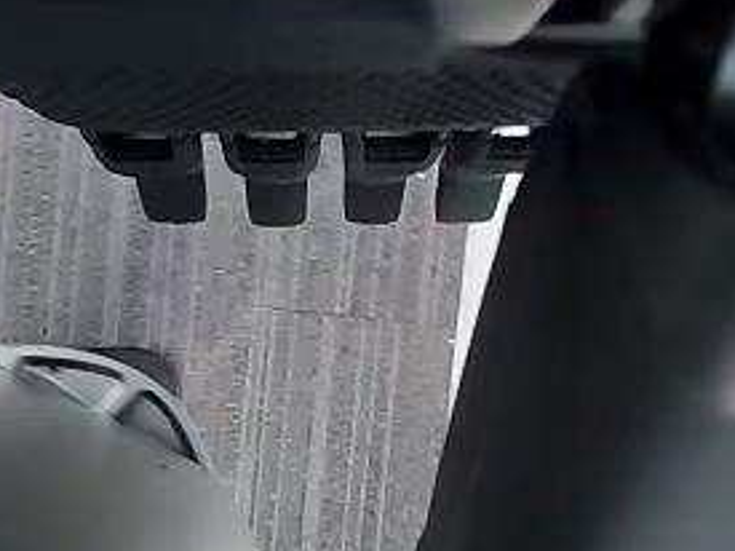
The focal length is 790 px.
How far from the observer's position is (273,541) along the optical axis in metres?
0.599

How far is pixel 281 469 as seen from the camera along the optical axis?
603 mm

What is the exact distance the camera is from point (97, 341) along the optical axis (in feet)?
1.909

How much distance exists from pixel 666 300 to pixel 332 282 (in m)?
0.574

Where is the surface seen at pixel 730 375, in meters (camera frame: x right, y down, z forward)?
(0.018, 0.005, 0.040)

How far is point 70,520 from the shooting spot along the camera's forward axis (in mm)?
108

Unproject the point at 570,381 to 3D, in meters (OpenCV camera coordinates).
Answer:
(0.013, 0.007, 0.049)

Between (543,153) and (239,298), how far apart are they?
0.556 metres

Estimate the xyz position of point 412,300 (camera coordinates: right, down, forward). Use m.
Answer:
(0.037, 0.021, 0.627)

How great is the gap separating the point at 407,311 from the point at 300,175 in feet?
1.625

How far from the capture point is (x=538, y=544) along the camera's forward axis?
51 mm

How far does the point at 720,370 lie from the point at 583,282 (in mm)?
11

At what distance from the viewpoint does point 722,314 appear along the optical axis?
0.133 ft

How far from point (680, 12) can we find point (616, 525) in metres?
0.030

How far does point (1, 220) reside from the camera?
57.4 cm

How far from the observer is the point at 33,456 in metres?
0.126

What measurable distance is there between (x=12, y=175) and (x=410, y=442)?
1.190 feet

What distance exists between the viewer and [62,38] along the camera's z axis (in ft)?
0.201
